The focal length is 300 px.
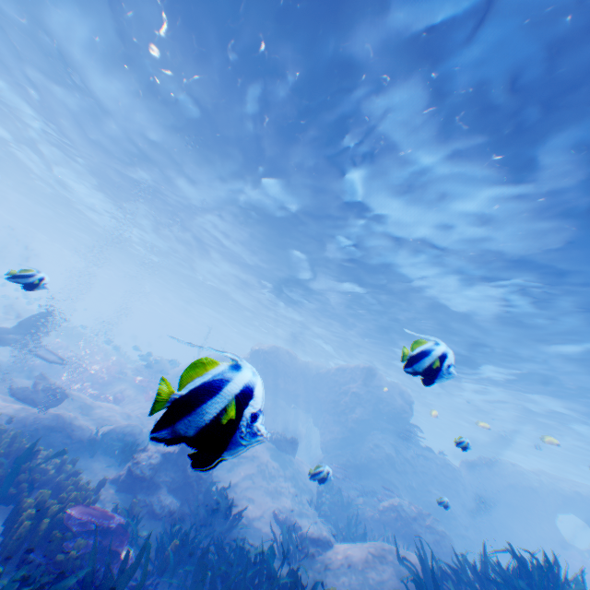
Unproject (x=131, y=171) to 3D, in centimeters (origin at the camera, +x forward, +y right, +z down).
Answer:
(1838, -1019, -772)

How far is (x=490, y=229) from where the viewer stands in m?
11.1

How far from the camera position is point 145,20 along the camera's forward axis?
9.67m

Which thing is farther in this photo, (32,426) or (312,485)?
(312,485)

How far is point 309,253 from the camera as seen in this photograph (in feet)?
59.2

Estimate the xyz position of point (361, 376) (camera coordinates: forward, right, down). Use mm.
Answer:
(23141, 5243, 6400)

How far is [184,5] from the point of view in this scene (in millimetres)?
8781

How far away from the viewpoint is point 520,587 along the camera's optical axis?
5.72 m

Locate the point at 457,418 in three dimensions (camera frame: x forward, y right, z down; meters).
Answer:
(38.12, 21.03, 15.91)

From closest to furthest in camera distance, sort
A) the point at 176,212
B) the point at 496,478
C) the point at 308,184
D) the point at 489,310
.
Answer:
1. the point at 308,184
2. the point at 489,310
3. the point at 176,212
4. the point at 496,478

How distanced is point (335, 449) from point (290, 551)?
13.7 metres

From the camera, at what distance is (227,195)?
16.4 meters

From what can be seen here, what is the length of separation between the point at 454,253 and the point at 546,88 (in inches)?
266

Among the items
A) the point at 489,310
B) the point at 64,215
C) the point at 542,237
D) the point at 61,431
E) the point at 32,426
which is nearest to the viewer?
the point at 32,426

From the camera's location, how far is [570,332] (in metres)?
14.3

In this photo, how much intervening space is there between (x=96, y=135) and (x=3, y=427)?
15.9 m

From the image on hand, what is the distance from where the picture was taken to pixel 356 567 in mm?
7680

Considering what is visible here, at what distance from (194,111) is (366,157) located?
7.36 metres

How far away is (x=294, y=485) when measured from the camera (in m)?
14.0

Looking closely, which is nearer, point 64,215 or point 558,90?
point 558,90

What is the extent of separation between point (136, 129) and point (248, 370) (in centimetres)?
1773

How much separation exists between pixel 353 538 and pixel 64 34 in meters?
21.9
